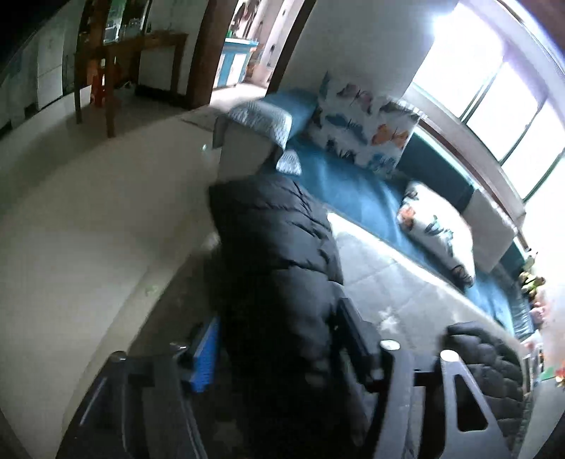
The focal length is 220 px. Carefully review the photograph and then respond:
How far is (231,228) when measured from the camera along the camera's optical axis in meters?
0.131

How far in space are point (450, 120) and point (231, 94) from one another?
2.331 meters

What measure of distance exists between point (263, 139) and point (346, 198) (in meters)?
0.425

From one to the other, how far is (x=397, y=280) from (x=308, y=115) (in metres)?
1.076

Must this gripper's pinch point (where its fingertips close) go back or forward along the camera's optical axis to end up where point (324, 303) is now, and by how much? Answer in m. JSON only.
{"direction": "back", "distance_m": 0.027}

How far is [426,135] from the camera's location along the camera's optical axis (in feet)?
3.638

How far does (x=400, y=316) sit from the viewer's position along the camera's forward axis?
0.776ft

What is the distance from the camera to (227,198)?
5.41 inches

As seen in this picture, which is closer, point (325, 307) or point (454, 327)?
point (325, 307)

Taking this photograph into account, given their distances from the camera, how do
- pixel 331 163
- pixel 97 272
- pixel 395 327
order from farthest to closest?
1. pixel 331 163
2. pixel 97 272
3. pixel 395 327

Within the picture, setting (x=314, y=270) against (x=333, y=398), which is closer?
(x=333, y=398)

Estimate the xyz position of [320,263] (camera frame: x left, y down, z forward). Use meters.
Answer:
(-0.021, 0.010, 0.123)

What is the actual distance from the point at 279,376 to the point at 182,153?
4.701 ft

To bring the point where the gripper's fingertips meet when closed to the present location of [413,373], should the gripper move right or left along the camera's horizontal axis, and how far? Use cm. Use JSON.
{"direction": "right", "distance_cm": 4.4}

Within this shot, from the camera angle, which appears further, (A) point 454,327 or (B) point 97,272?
(B) point 97,272

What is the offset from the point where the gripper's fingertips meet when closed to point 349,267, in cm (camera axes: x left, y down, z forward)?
(-7.9, -1.0, 12.1)

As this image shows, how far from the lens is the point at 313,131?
1126 mm

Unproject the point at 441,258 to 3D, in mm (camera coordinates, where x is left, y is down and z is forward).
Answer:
(-772, 58, 858)

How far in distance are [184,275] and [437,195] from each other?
1467mm

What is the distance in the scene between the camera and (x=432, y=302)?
0.887 ft

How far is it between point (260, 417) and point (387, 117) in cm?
139.2

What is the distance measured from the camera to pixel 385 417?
0.133 ft

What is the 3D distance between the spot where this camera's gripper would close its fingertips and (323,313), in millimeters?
36

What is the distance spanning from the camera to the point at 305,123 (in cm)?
107.0

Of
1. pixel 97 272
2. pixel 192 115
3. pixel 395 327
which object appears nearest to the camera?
pixel 395 327

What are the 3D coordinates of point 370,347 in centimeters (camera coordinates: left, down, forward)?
(-3.1, 3.7, 6.8)

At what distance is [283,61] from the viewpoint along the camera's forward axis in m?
1.123
